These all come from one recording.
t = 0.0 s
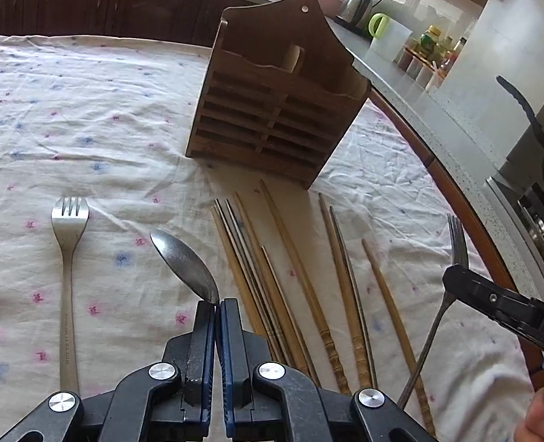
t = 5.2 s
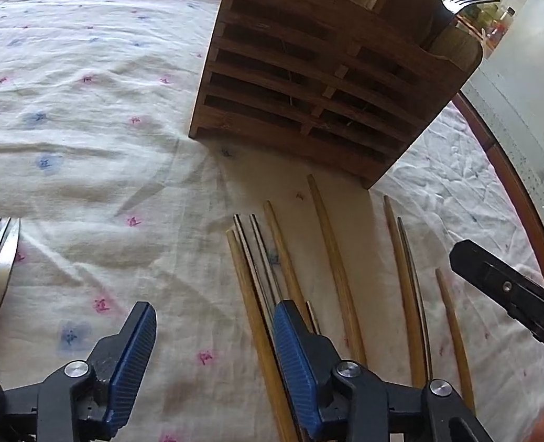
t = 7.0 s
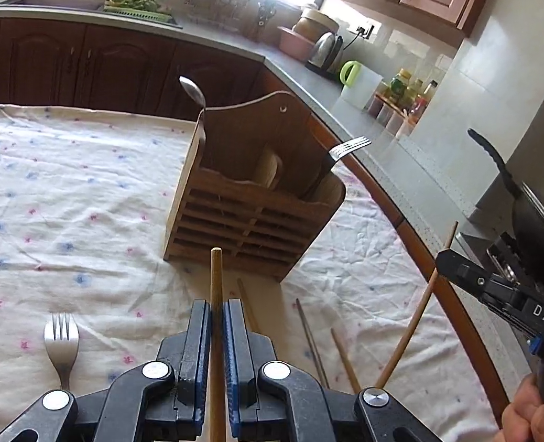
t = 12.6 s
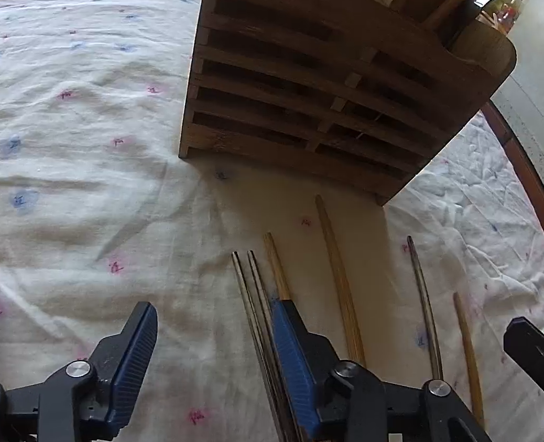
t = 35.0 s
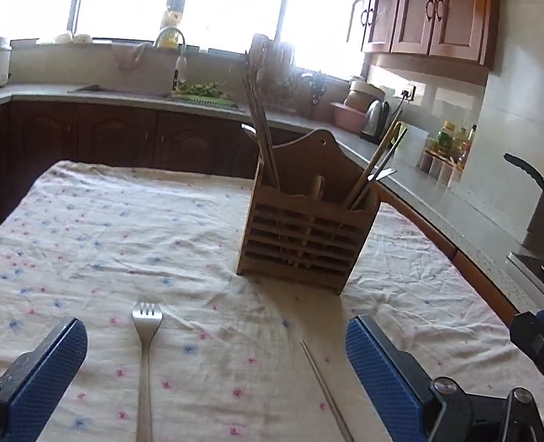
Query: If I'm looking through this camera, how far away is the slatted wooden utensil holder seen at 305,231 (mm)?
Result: 372 millimetres
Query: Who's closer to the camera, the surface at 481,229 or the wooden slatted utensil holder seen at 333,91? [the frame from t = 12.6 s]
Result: the wooden slatted utensil holder seen at 333,91
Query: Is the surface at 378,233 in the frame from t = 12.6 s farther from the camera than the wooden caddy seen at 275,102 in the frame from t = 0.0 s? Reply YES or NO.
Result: NO
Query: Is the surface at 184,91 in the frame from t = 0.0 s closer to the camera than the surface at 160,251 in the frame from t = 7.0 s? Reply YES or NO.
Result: NO
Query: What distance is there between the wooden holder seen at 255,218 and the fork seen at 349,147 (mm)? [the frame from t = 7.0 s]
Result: 128 millimetres
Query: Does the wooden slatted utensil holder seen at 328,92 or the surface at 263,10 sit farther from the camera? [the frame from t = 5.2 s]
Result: the wooden slatted utensil holder seen at 328,92
